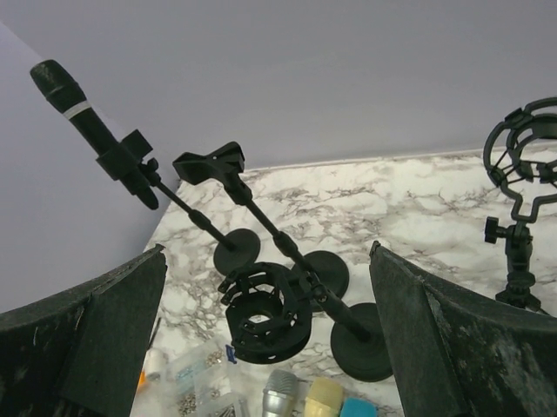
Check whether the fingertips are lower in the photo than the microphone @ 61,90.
Yes
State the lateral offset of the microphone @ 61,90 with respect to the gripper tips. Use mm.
273 to the left
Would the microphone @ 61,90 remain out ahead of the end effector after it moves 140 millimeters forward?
Yes
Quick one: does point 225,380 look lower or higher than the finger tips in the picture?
Lower
